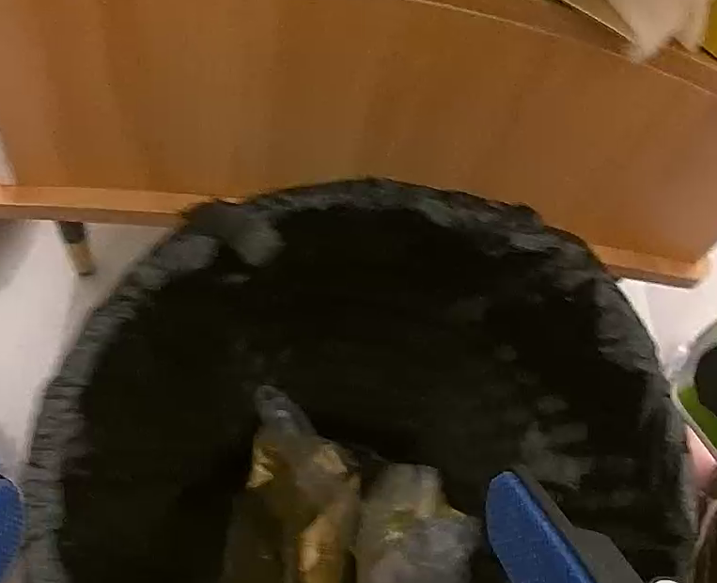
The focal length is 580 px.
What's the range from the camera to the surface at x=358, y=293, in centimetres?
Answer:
30 cm.
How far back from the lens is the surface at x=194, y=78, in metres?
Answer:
0.28 m.
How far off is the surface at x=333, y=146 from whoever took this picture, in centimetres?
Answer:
Roughly 33 cm from the viewpoint.
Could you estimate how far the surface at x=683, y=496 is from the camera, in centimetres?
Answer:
22 cm or so.
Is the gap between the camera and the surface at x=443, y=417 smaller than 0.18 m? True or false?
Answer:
False.
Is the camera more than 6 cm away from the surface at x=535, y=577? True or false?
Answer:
True.
